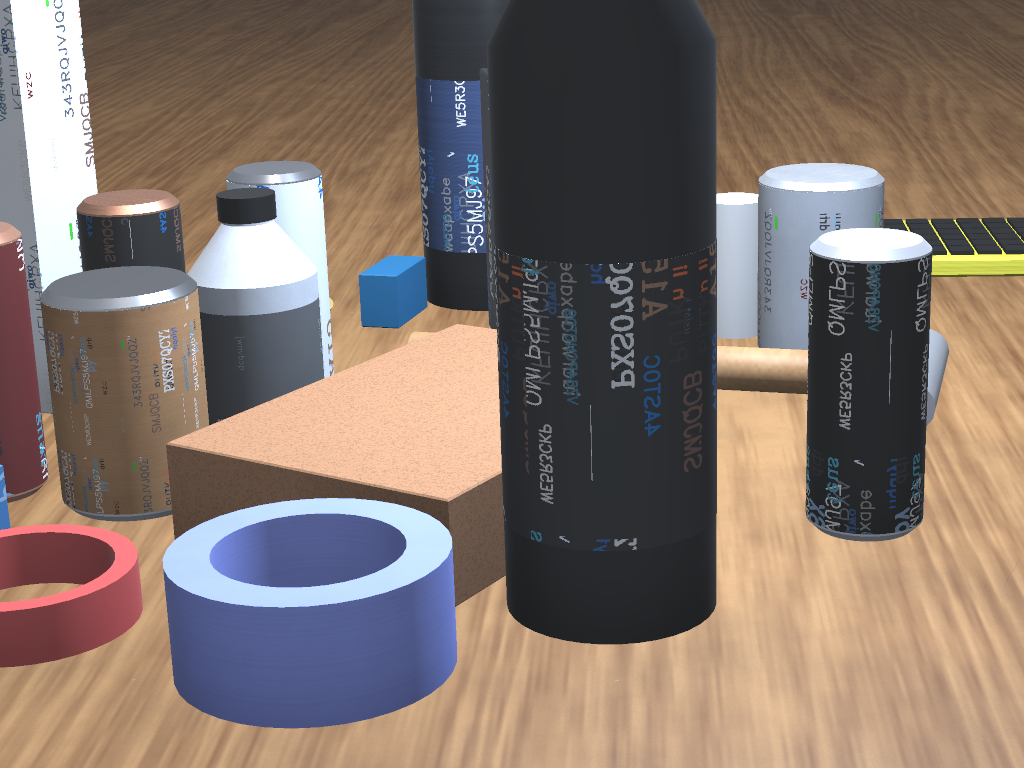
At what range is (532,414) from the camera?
0.71m

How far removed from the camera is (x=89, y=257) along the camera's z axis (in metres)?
0.95

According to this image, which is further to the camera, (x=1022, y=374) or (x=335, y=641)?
(x=1022, y=374)

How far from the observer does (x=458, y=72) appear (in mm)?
1196

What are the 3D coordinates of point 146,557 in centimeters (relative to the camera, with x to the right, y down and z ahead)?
(-16.6, 7.9, 83.4)

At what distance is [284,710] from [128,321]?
0.25 meters

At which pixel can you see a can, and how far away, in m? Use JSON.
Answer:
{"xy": [867, 382], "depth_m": 0.798}

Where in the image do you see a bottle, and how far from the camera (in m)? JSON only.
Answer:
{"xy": [255, 307], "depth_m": 0.920}

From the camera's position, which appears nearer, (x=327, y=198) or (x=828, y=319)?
(x=828, y=319)

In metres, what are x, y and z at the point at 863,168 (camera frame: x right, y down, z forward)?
(0.211, -0.129, 1.098)

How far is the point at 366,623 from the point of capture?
0.66 m

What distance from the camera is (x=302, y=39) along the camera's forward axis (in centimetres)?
293.2

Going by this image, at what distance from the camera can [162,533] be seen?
86.2 centimetres

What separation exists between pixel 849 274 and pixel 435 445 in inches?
7.74

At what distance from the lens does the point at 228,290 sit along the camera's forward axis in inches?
36.15

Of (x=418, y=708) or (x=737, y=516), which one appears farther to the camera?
(x=737, y=516)

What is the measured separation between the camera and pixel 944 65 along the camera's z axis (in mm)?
2375

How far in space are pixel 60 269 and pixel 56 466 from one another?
134 mm

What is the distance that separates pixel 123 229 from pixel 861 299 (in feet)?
1.25
